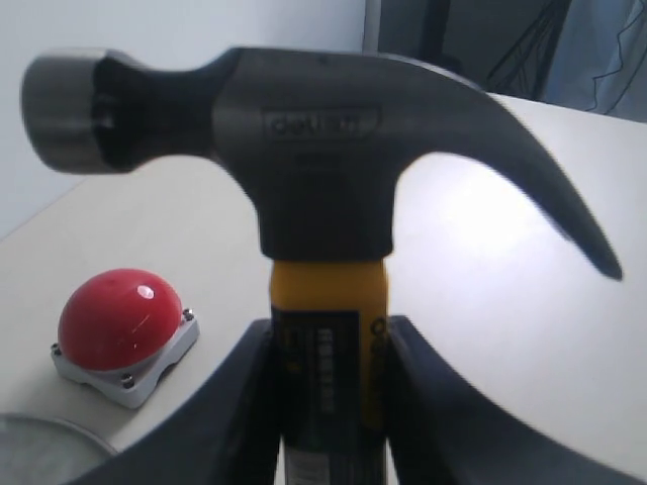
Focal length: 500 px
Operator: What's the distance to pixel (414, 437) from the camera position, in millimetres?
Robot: 81 mm
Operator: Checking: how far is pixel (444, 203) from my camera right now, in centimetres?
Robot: 57.3 cm
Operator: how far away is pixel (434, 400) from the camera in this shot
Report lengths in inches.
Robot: 3.1 in
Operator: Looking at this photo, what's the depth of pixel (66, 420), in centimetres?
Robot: 35.7 cm
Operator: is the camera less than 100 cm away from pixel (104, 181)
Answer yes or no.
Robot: Yes
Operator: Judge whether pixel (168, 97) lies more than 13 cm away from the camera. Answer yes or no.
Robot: No
